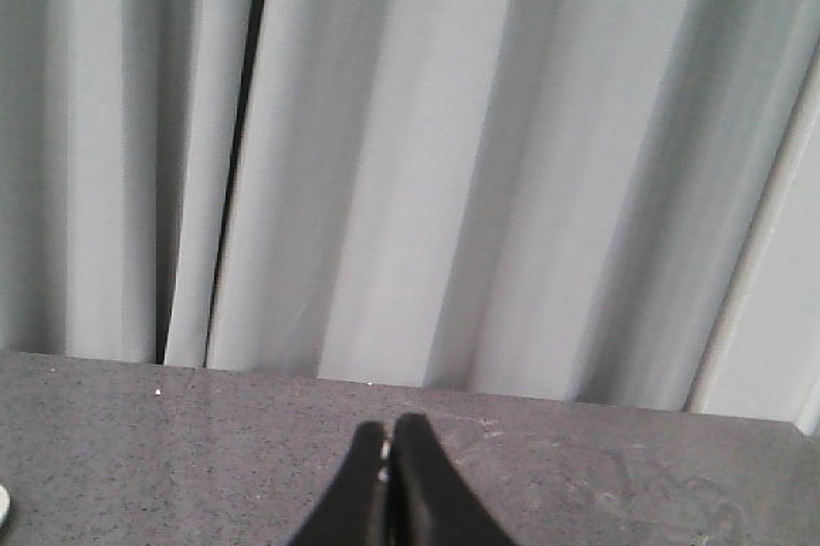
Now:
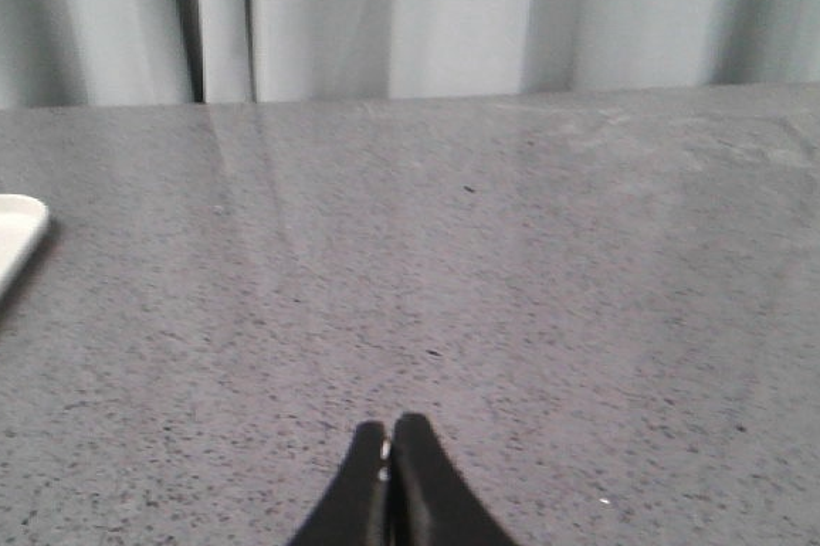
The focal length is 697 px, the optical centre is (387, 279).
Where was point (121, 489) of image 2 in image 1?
out of view
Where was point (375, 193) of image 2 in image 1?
[277, 500]
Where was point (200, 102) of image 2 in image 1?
[159, 364]
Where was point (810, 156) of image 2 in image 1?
[627, 505]
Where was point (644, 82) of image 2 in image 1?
[525, 391]
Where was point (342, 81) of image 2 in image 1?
[281, 357]
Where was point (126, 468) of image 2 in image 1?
out of view
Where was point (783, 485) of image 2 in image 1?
out of view
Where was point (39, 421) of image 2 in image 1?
out of view
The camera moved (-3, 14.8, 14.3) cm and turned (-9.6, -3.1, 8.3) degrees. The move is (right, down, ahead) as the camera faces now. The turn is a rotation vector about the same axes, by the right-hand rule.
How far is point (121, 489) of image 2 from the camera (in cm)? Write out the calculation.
Same point in image 1: out of view, so can't triangulate
Estimated depth: about 25.2 cm
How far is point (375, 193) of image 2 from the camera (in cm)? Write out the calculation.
Same point in image 1: (277, 500)
Lens distortion: small
With the camera's turn undone = (277, 500) rotated by (9.6, 3.1, -8.3) degrees = (342, 386)
Disparity in y = 386 - 193 = 193 px
Pixels from centre = 386 - 279 = 107 px
Depth = (focal length * move down - pixels from centre * move ahead) / disparity = (697 * 14.8 - 107 * 14.3) / 193 = (10315.6 - 1530.1) / 193 = 8785.5 / 193 = 45.5 cm
